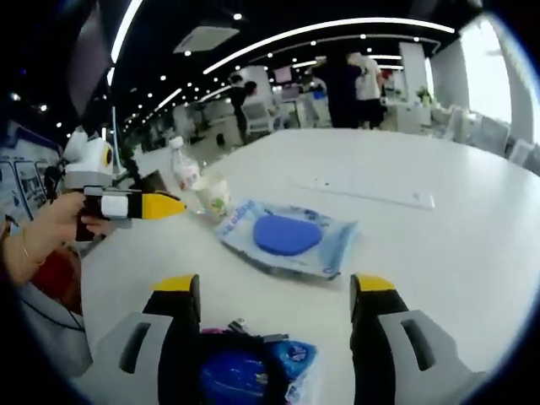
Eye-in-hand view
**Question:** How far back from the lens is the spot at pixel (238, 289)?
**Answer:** 20.3 cm

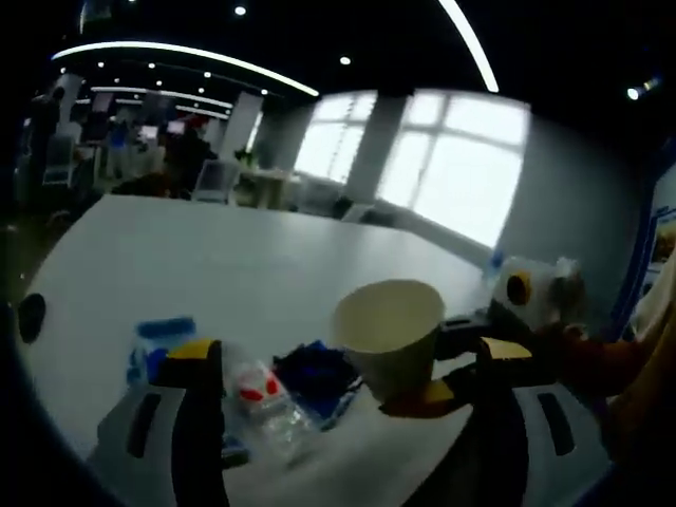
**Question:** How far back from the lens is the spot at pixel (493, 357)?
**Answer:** 7.6 cm

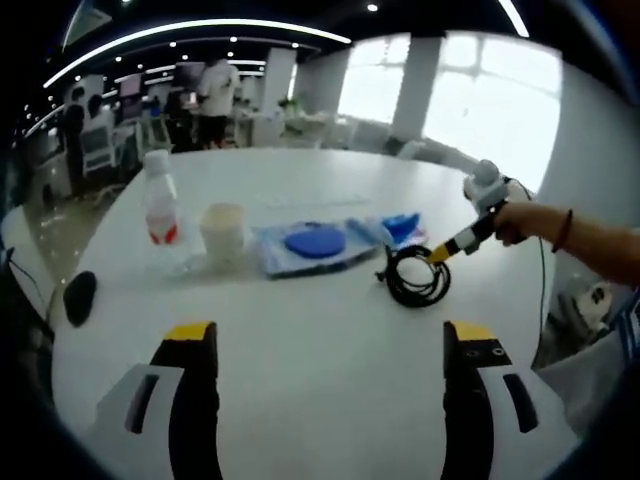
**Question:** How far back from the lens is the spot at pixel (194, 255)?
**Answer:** 29.1 cm

